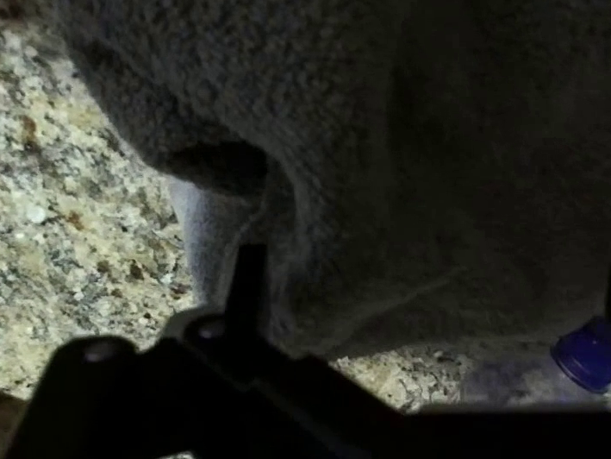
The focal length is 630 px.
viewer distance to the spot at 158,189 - 28.8 centimetres
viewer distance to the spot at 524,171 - 21.1 centimetres
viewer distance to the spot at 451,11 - 16.6 centimetres
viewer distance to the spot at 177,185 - 28.0 centimetres
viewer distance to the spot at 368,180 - 14.9 centimetres
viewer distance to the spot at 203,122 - 16.9 centimetres
